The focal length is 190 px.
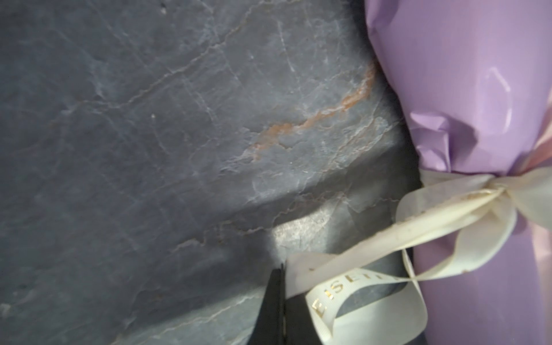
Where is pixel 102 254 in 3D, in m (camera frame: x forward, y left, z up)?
(0.085, 0.077, -0.034)

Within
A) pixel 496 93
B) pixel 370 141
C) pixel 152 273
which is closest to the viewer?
pixel 496 93

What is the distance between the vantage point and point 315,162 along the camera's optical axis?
109mm

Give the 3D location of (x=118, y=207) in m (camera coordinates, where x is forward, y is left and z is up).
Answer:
(0.084, 0.070, -0.015)

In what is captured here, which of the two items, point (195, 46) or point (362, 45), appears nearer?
point (195, 46)

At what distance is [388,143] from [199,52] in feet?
0.373

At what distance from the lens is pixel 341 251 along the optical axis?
12.3cm

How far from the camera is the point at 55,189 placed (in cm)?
7.7

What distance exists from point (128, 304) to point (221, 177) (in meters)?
0.070

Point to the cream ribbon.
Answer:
(418, 227)

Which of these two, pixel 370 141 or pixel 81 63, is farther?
pixel 370 141

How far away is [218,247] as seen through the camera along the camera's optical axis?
9.9 centimetres

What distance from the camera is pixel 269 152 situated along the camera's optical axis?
100mm

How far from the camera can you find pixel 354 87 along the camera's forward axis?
4.28 inches

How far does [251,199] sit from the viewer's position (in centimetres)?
10.1

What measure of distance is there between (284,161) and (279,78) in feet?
0.126

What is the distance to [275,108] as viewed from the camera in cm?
9.8
